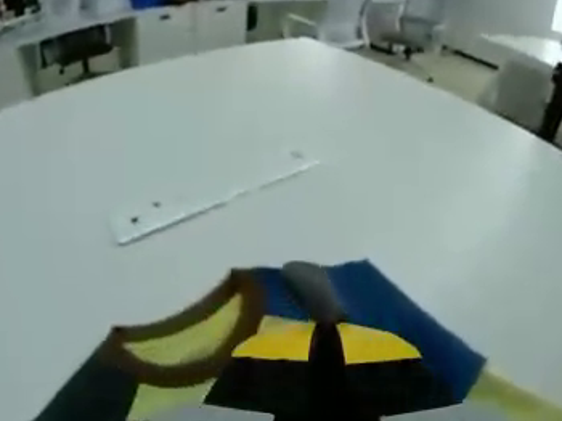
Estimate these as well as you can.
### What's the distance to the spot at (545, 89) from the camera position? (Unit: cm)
about 154.2 cm

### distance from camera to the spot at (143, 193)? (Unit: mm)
about 392 mm

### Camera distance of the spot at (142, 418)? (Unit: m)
about 0.197 m

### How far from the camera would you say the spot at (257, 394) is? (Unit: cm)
about 7.3 cm

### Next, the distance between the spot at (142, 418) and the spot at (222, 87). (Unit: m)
about 0.604 m

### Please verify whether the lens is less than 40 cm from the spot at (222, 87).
no

